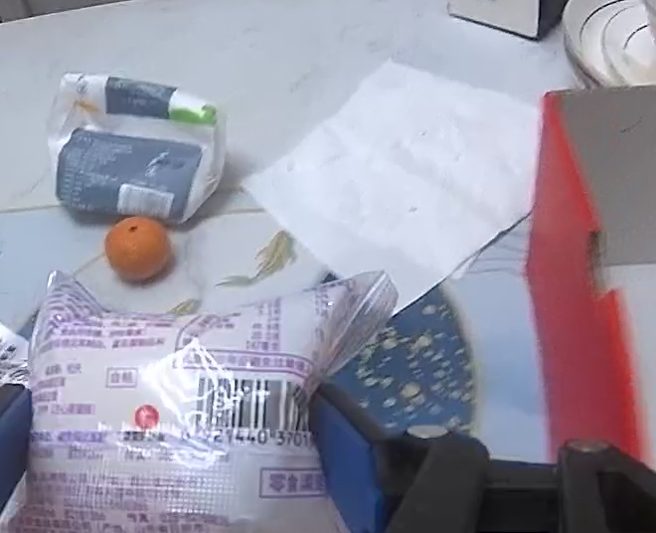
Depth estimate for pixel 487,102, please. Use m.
The camera is 0.489 metres from pixel 487,102.
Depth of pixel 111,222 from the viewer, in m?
About 0.448 metres from the camera.
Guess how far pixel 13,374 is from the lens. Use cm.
I'd estimate 34.6 centimetres.
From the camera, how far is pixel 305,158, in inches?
Close to 18.3 inches.
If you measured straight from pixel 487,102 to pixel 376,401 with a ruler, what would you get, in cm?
Straight line: 24.3 centimetres.
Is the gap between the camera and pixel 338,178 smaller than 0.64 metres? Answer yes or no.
Yes.
